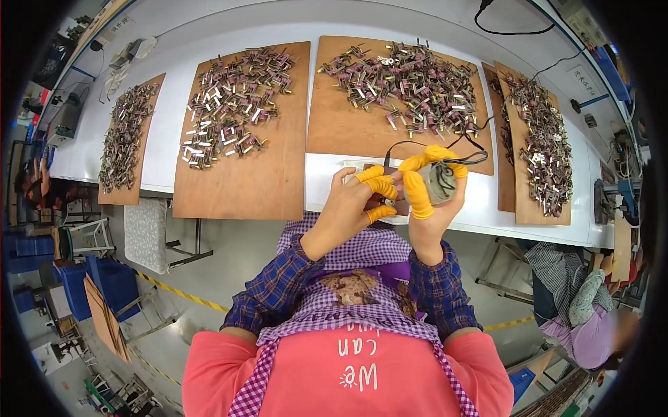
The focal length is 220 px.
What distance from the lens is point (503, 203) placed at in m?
0.359

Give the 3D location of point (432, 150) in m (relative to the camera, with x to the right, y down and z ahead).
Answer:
(0.097, -0.060, 0.182)

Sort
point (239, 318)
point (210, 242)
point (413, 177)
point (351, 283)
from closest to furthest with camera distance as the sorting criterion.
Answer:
point (413, 177)
point (239, 318)
point (351, 283)
point (210, 242)

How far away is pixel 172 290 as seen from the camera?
1.231 metres

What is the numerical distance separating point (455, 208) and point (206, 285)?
1.564 meters

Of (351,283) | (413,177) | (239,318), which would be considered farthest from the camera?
(351,283)

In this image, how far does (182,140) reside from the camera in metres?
0.380

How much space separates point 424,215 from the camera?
0.636 ft

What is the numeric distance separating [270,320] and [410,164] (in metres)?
0.329

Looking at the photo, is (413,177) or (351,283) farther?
(351,283)

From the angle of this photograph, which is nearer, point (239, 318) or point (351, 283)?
point (239, 318)

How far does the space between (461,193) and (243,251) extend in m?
1.321

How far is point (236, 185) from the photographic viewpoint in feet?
1.250

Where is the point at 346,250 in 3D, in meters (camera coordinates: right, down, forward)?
(0.034, 0.078, 0.441)

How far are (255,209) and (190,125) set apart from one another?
0.256m

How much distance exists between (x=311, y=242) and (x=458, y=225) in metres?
0.286

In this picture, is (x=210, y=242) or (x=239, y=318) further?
(x=210, y=242)

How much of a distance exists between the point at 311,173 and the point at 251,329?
0.282 meters

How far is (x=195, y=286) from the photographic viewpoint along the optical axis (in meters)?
1.264

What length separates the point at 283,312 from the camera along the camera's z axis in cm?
34.2

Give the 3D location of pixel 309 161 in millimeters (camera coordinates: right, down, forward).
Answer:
(-35, -93, 381)

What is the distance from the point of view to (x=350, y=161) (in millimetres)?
371

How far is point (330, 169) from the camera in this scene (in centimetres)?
38.0
